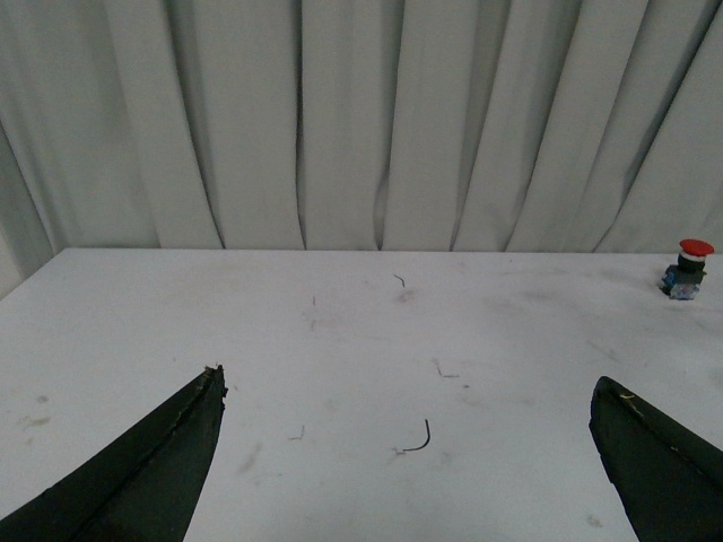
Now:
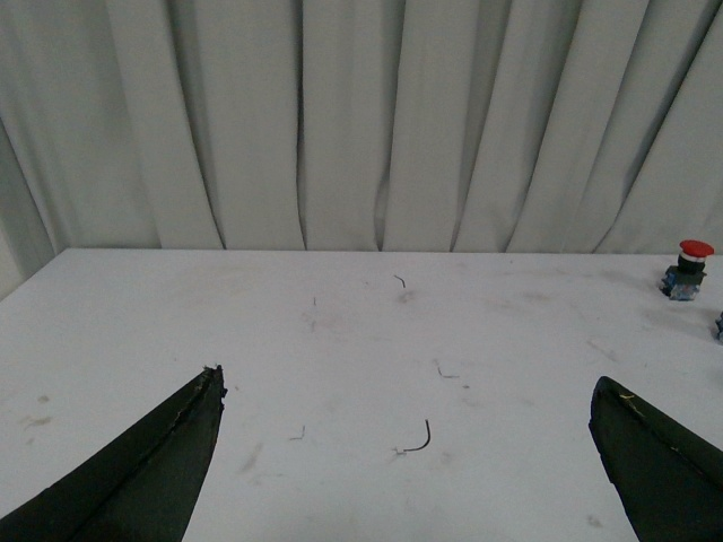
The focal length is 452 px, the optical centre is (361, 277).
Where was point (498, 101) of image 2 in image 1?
[498, 99]
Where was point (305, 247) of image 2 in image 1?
[304, 247]
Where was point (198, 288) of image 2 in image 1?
[197, 288]
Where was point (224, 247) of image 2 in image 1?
[223, 247]
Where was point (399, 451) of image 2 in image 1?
[398, 450]
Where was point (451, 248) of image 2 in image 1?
[450, 248]
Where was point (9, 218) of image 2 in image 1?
[8, 218]
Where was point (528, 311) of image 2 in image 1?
[527, 310]
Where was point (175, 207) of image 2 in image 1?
[174, 206]
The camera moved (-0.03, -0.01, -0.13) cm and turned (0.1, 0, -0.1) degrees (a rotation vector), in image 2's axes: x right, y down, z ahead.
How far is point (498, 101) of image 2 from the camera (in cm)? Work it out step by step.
Same point in image 1: (498, 99)
Lens distortion: small
Corrected for the turn = (498, 99) rotated by (-0.1, 0, 0.1) degrees = (498, 100)
Disparity in y = 100 - 101 = -1 px, too small to triangulate
Estimated depth ~ 55.6 cm
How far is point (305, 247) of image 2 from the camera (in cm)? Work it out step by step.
Same point in image 1: (304, 247)
Lens distortion: small
Corrected for the turn = (304, 247) rotated by (-0.1, 0, 0.1) degrees = (304, 248)
Disparity in x = 304 - 305 = -1 px, too small to triangulate
Estimated depth ~ 69.3 cm
